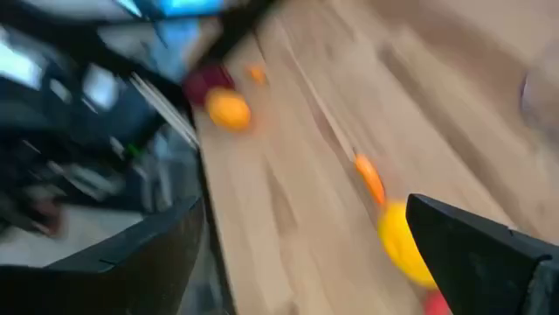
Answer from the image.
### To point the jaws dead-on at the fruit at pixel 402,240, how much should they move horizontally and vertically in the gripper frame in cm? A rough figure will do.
right 8 / down 8

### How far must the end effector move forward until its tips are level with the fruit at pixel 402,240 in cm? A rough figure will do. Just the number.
9

